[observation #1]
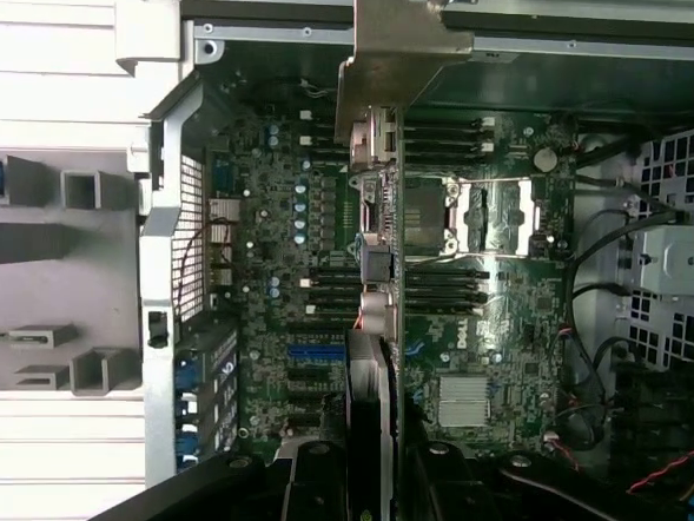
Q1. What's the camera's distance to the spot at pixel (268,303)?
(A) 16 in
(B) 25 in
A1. A

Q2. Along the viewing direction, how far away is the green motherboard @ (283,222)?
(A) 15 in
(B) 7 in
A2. A

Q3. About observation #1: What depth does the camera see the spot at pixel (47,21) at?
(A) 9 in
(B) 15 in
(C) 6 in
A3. B

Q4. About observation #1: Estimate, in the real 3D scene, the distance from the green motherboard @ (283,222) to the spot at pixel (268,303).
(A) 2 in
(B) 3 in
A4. B

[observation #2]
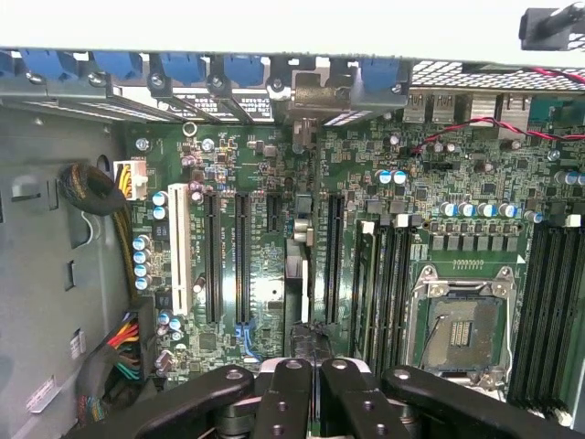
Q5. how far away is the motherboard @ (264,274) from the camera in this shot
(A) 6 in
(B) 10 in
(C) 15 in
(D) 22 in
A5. B

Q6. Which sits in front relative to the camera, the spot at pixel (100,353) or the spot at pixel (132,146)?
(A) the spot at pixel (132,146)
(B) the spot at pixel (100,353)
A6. B

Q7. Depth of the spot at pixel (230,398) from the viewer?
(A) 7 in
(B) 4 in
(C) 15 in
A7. B

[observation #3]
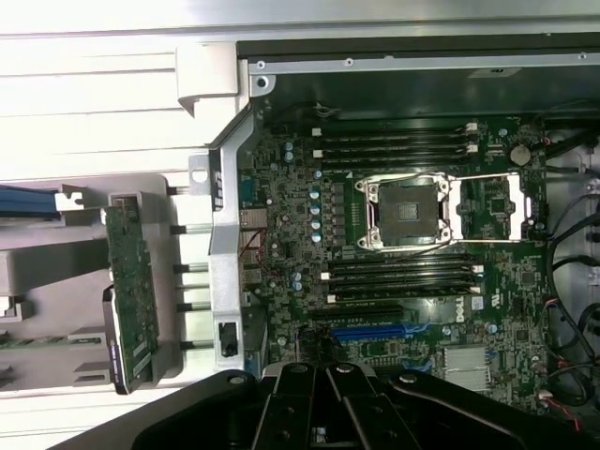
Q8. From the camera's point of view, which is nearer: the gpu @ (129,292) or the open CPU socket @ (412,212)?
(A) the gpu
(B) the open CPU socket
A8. A

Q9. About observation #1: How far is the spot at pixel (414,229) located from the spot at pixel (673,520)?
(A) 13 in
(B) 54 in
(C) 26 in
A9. A

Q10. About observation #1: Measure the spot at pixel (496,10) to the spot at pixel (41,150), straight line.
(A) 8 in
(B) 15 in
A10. B

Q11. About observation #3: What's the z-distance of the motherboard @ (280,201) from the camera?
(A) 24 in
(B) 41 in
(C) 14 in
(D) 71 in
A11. C

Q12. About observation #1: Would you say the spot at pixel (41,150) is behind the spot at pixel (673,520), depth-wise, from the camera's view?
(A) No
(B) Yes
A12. B

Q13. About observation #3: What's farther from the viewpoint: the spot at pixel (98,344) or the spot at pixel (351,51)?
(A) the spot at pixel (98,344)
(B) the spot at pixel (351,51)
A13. A

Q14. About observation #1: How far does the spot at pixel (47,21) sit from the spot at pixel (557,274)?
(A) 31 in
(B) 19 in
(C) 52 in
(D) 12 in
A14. B

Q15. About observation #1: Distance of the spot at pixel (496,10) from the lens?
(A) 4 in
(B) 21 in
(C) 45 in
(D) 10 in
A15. D

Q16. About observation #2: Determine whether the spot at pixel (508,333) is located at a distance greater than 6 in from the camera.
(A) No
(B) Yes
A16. B

